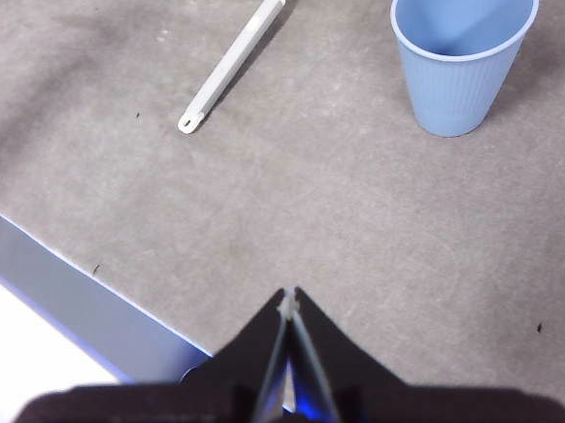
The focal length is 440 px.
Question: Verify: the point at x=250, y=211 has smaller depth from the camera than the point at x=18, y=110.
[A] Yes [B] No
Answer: [A] Yes

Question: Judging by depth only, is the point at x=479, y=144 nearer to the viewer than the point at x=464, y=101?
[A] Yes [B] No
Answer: [B] No

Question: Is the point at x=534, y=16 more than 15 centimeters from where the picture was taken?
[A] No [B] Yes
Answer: [B] Yes

